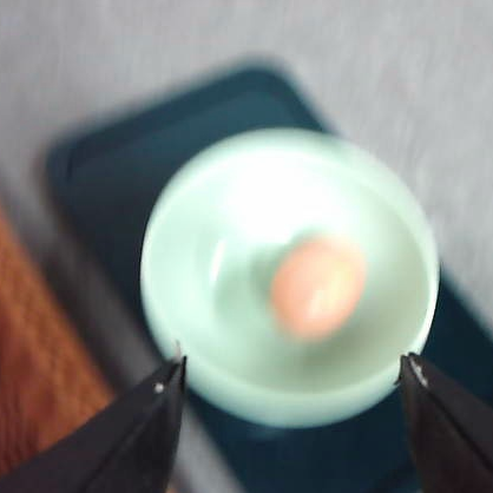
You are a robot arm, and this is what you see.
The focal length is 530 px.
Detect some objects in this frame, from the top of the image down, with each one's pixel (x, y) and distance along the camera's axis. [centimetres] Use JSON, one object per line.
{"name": "light green bowl", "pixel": [216, 235], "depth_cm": 28.6}
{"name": "orange egg", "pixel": [319, 284], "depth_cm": 30.4}

